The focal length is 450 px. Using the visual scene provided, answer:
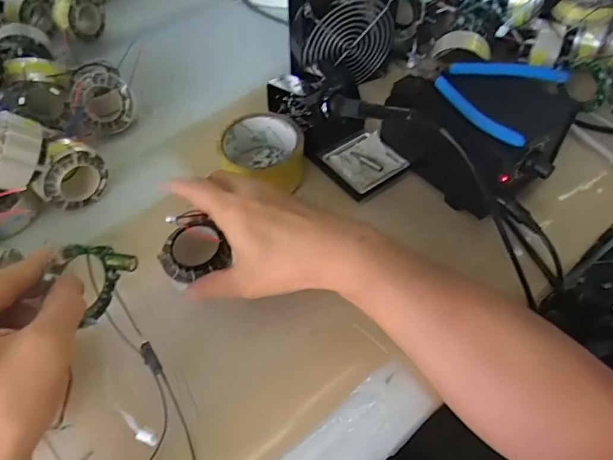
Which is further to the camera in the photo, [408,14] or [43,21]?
[43,21]

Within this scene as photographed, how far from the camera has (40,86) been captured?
20.48 inches

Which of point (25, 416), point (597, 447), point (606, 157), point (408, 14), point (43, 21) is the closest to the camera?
point (25, 416)

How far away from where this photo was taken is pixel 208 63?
62.0 cm

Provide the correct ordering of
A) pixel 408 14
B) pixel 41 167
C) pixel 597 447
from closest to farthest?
pixel 597 447, pixel 41 167, pixel 408 14

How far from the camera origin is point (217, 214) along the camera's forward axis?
0.330 m

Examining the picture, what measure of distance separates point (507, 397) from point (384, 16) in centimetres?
40.8

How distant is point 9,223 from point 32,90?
0.180 metres

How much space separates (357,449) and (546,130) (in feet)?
1.037

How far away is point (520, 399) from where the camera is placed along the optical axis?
30.1 cm

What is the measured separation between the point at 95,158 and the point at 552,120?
43.2 cm

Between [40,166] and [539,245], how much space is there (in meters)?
0.453

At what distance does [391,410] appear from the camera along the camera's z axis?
0.341m

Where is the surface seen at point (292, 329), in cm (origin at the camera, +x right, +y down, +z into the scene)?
(-1.2, 8.3, 37.2)

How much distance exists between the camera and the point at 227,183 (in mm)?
351

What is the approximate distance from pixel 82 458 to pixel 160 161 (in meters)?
0.305

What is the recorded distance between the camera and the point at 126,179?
0.485 m

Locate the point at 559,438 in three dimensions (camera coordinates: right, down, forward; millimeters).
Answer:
(167, 138, 295)

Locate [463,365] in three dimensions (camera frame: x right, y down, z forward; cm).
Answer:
(10.9, 9.4, 30.9)

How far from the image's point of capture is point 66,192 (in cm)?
43.7

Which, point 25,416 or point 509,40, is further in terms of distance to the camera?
point 509,40

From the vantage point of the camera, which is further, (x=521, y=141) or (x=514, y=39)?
(x=514, y=39)

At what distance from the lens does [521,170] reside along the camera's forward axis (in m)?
0.408
